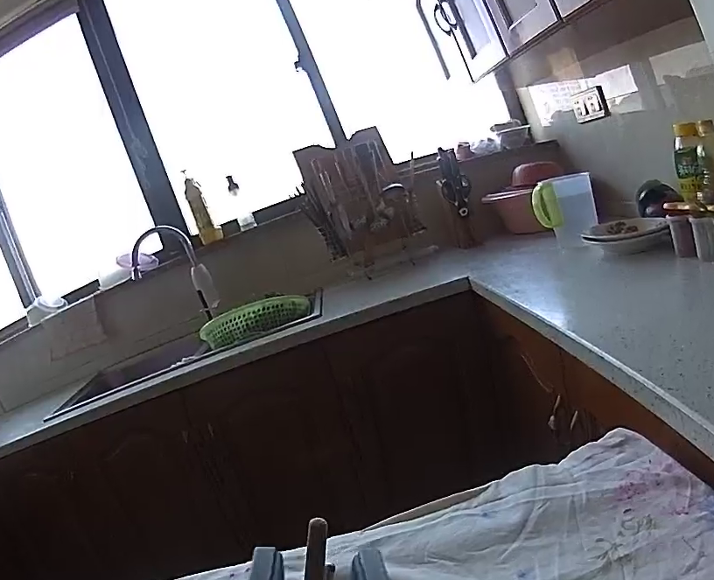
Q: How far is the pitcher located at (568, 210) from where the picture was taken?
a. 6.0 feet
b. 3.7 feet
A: b.
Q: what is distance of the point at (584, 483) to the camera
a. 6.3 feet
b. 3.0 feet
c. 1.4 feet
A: c.
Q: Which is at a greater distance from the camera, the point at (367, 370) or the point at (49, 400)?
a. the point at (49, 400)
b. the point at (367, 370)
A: a.
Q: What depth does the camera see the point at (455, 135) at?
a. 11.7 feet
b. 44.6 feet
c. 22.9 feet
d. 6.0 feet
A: d.
